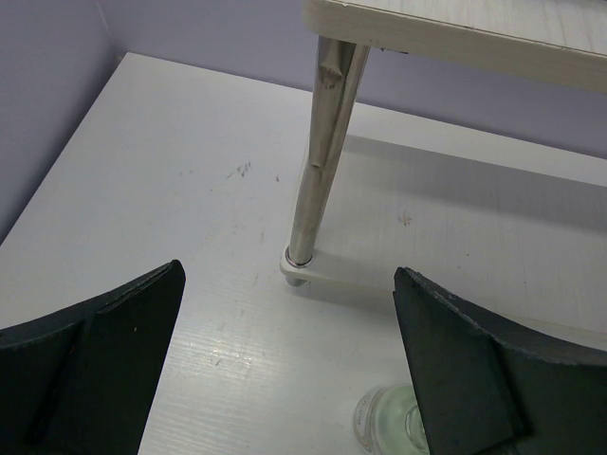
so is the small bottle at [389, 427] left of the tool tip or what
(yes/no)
No.
